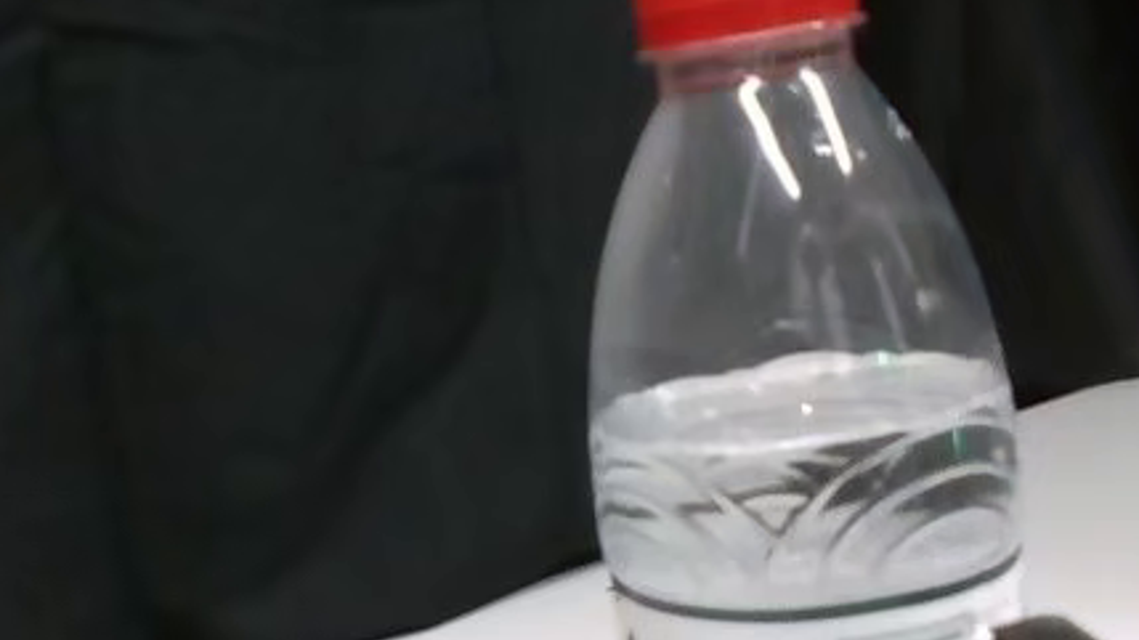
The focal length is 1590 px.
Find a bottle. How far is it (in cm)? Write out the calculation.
Position in the image: (803, 452)
Edges: (590, 437), (1004, 374)
Size in pixels = √((1004 - 590)² + (437 - 374)²) = 419 px
True size ≈ 6.1 cm
Distance = focal length × true size / size in pixels = 1590 × 6.1 / 419 = 23.1 cm
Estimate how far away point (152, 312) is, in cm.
58.7
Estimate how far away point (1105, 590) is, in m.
0.55
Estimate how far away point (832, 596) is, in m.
0.23
